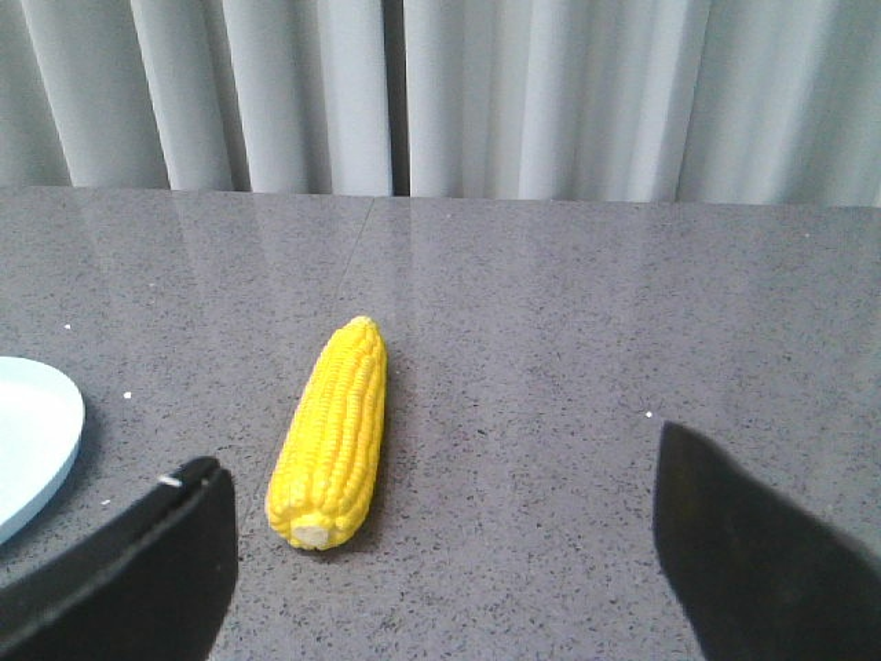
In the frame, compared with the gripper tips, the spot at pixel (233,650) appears lower.
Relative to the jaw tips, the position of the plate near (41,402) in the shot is higher.
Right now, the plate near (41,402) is 40 centimeters from the gripper tips.
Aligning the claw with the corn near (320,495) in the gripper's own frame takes 6 centimeters left and 12 centimeters down.
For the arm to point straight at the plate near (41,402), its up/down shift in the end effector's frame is 13 centimeters down.
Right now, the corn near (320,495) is 22 centimeters from the gripper tips.
